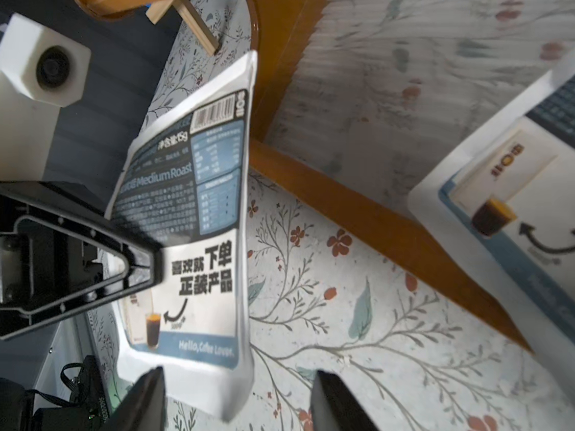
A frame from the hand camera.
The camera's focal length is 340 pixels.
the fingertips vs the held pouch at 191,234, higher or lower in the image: lower
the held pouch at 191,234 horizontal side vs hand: left
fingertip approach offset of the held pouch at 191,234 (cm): 5
